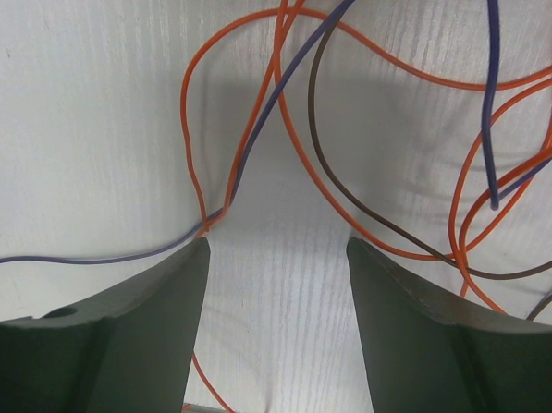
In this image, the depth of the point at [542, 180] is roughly 13.2cm.
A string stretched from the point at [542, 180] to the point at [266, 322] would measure 13.6cm.
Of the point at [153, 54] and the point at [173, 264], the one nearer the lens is the point at [173, 264].
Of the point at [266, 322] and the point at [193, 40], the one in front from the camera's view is the point at [193, 40].
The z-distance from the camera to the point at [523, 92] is 12.0cm.
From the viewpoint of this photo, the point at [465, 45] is 11.8cm away.
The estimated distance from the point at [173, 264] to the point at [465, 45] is 11.8cm.
